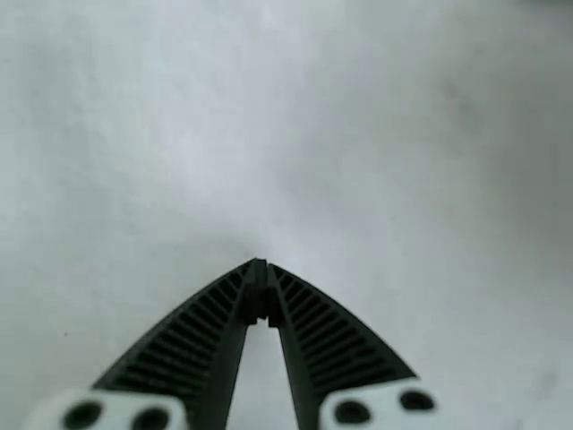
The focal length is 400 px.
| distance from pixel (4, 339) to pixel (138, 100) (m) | 0.105 |
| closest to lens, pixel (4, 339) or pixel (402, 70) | pixel (402, 70) |
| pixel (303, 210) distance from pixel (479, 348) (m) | 0.073 |
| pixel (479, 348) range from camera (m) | 0.133 |
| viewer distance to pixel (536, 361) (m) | 0.131 |
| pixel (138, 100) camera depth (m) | 0.142 |
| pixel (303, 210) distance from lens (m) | 0.138 |
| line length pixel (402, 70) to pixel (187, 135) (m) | 0.075 |
